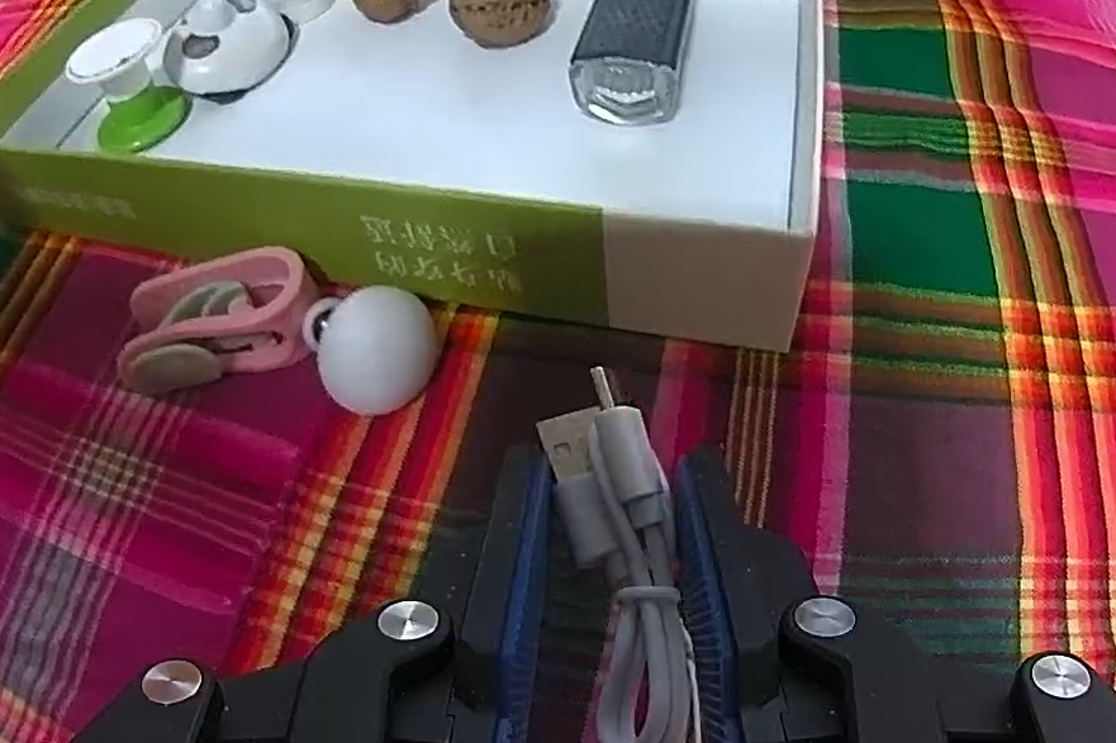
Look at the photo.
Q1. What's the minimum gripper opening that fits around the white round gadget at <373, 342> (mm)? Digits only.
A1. 24

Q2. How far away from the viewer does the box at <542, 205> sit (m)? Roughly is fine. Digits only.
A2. 0.14

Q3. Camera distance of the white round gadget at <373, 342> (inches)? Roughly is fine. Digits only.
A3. 5

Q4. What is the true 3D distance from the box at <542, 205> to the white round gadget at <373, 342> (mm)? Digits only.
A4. 40

